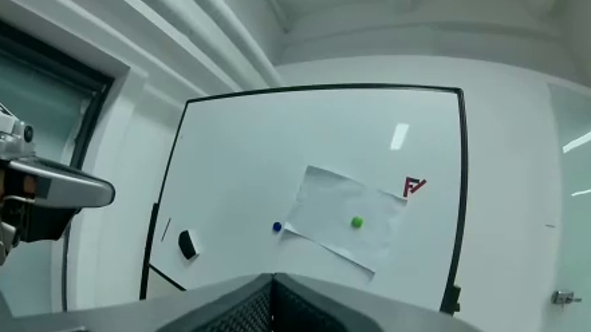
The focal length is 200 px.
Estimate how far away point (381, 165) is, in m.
0.545
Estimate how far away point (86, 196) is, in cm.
15.1
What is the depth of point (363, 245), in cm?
51.3
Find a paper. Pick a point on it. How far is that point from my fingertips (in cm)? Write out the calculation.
Where the fingertips would meet: at (258, 264), depth: about 10.7 cm
Paper: at (327, 205), depth: about 58.7 cm
Forward = object depth - fingertip depth = 58.7 - 10.7 = 48.0 cm
Right of the fingertips: about 17.5 cm
Down from the fingertips: about 5.4 cm
Total distance = sqrt(forward^2 + right^2 + down^2) = sqrt(48.0^2 + 17.5^2 + 5.4^2) = 51.4 cm
